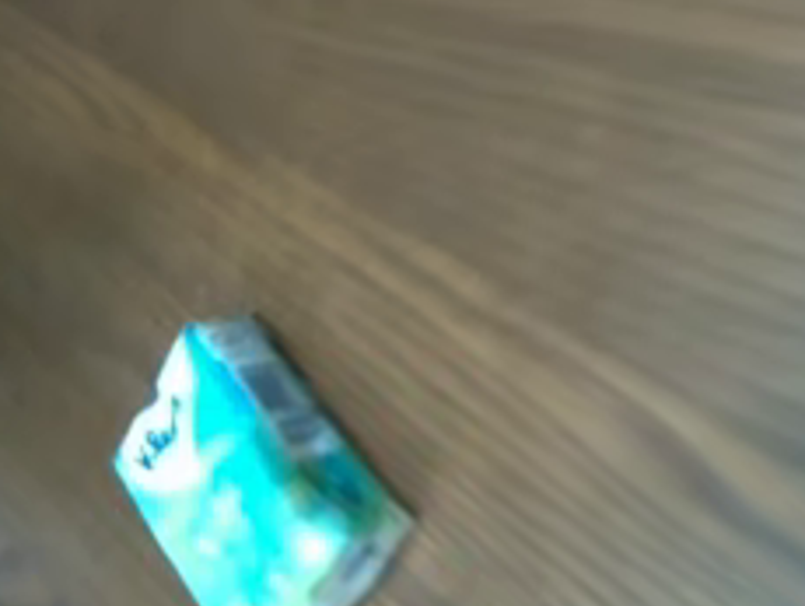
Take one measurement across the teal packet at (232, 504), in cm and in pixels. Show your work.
Actual size ≈ 5.5 cm
Endpoints: (168, 555), (334, 426)
Size in pixels = √((334 - 168)² + (555 - 426)²) = 210 px
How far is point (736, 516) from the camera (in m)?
0.23
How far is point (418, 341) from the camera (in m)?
0.28
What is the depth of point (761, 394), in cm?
22.3
